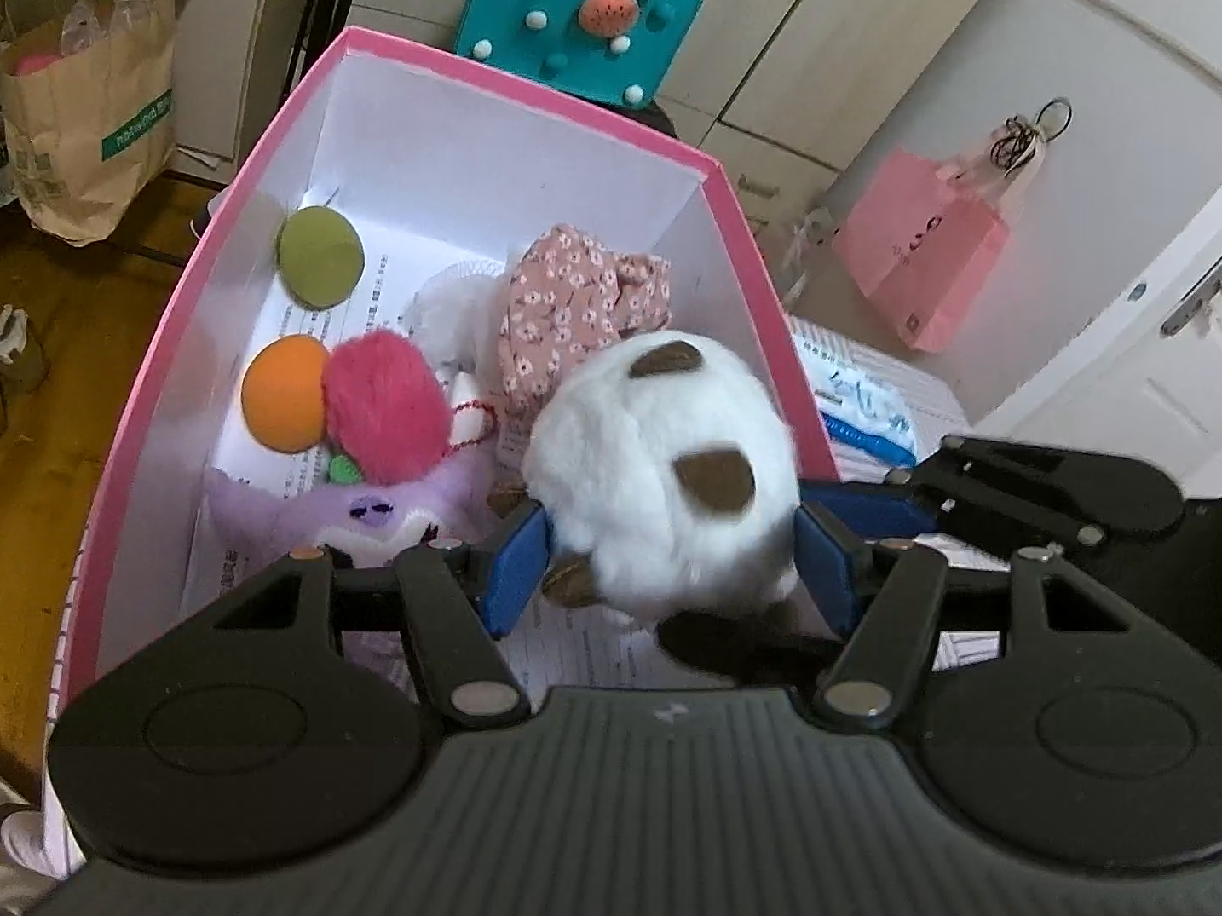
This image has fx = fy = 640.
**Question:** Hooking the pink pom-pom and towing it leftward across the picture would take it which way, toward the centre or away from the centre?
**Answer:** Away from the centre

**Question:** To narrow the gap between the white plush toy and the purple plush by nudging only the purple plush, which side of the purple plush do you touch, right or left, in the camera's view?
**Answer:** Left

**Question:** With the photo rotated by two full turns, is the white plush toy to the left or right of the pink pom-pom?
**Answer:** Right

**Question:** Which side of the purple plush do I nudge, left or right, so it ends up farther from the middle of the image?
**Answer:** Right

